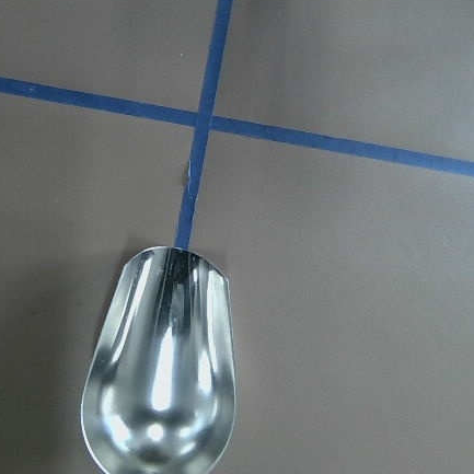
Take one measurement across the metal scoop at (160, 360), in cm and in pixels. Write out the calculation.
Actual span ≈ 9.3 cm
Edges: (92, 360), (232, 360)
Span in pixels = 232 - 92 = 140 px
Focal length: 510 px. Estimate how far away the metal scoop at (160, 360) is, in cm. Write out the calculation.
Depth = focal length · actual span / span in pixels = 510 · 9.3 / 140 = 33.9 cm
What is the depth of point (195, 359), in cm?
33.3
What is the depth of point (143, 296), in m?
0.336
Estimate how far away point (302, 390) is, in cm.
36.2
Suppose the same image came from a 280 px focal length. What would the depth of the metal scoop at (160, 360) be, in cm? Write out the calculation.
Depth = focal length · actual span / span in pixels = 280 · 9.3 / 140 = 18.6 cm
